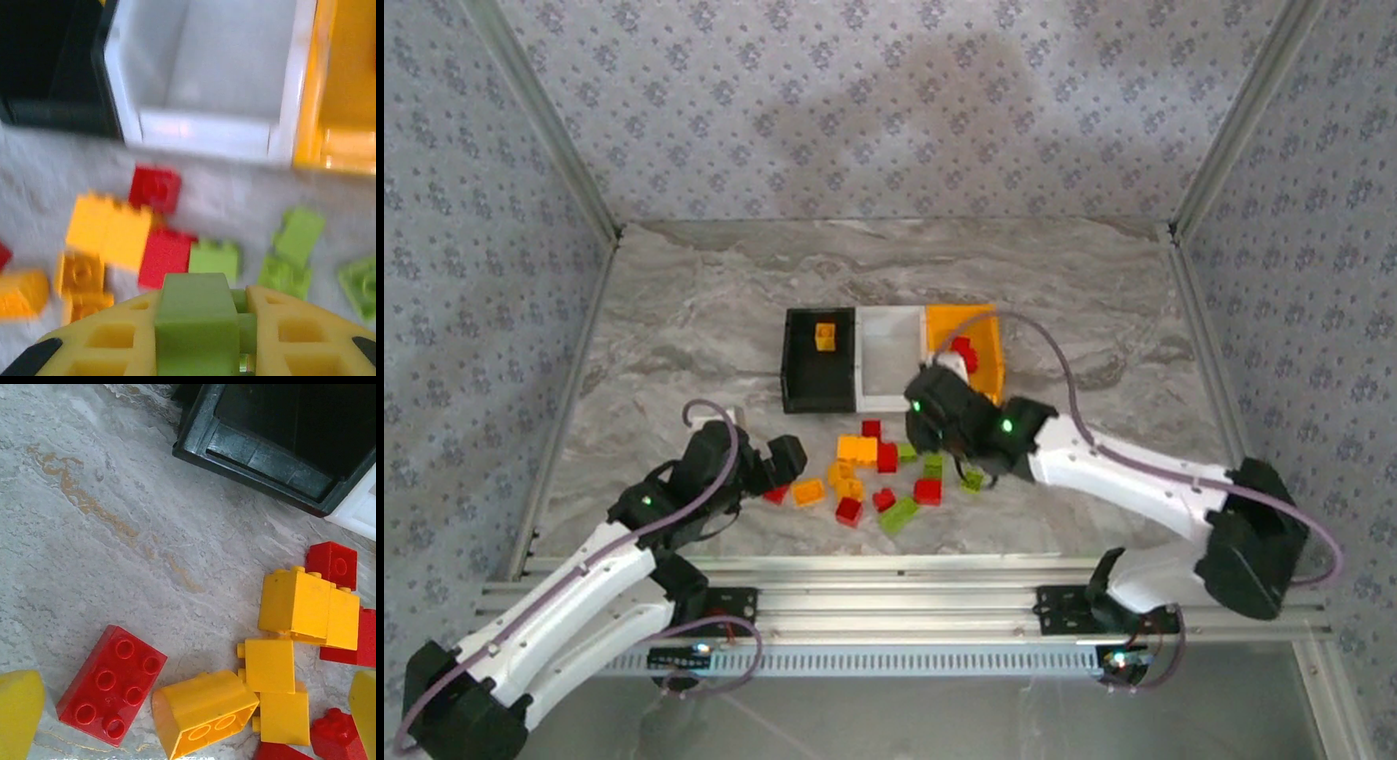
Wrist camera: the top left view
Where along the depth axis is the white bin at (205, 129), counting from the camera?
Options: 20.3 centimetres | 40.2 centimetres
20.3 centimetres
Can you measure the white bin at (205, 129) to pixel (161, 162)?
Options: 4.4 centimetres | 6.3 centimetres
6.3 centimetres
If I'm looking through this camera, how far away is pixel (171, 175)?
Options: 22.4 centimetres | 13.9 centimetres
22.4 centimetres
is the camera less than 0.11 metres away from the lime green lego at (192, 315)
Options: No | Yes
Yes
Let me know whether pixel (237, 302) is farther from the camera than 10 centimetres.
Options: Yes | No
No
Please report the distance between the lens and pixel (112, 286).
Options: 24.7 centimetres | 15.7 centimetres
24.7 centimetres
